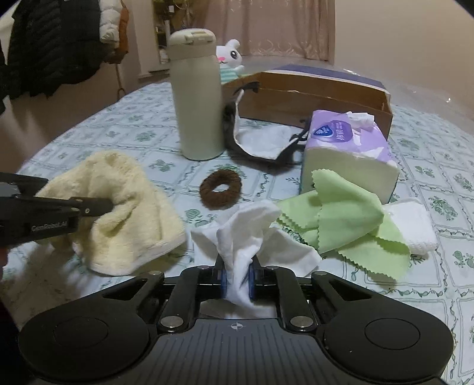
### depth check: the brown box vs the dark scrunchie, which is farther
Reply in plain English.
In this photo, of the brown box and the dark scrunchie, the more distant one is the brown box.

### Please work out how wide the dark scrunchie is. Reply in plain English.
The dark scrunchie measures 4.5 centimetres across.

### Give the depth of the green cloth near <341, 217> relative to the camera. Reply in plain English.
The green cloth near <341, 217> sits 15.6 centimetres from the camera.

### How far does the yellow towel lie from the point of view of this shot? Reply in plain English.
From the viewpoint of this photo, the yellow towel is 17.1 centimetres away.

